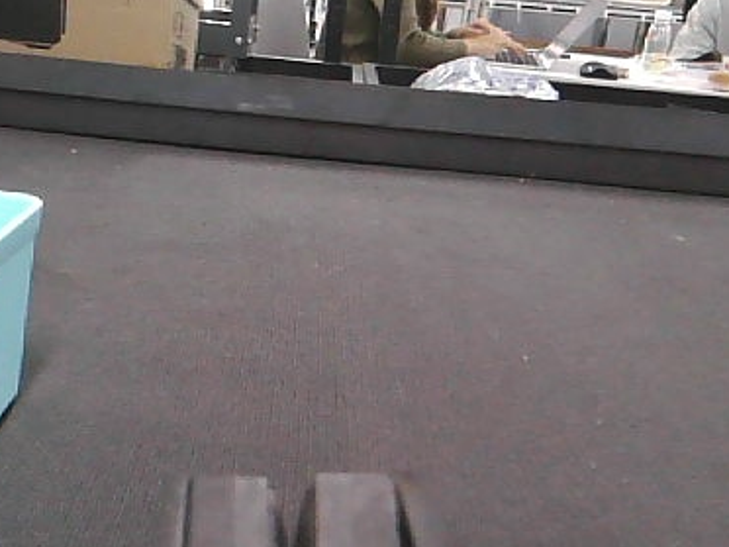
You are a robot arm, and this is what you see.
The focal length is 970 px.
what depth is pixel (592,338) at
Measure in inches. 25.2 inches
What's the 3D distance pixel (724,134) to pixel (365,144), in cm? 38.0 centimeters
